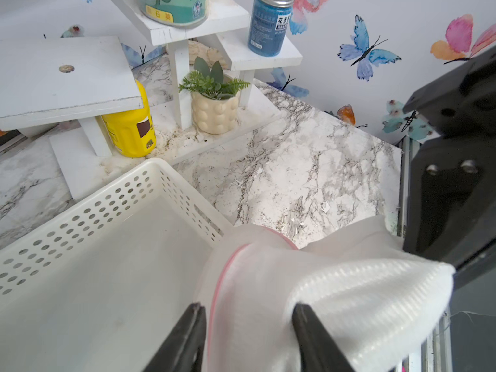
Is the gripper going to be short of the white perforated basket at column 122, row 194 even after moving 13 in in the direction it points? no
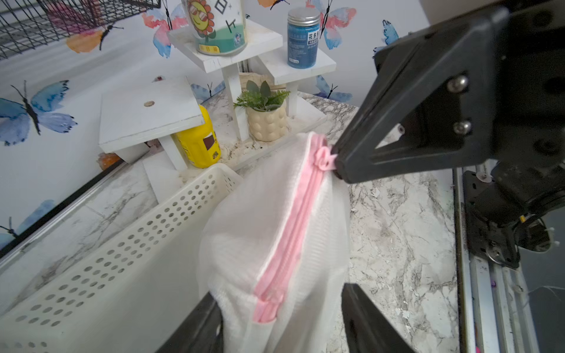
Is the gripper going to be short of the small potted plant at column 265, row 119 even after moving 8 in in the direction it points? yes
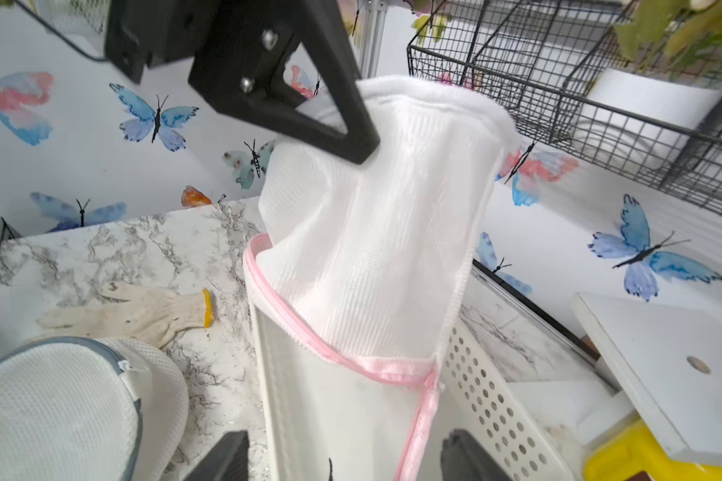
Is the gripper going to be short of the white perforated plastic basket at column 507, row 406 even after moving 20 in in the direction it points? no
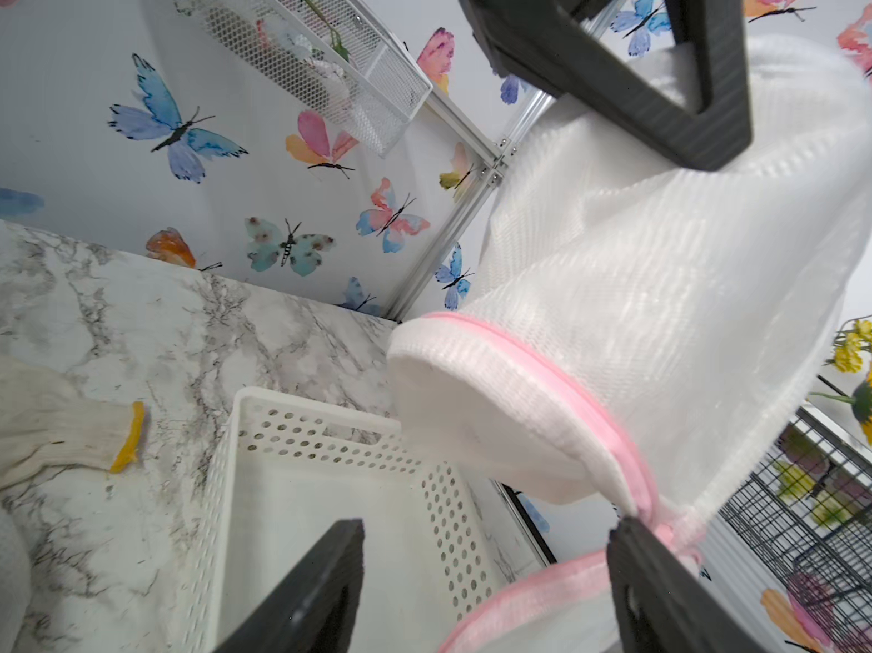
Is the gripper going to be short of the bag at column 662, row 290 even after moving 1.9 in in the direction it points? no
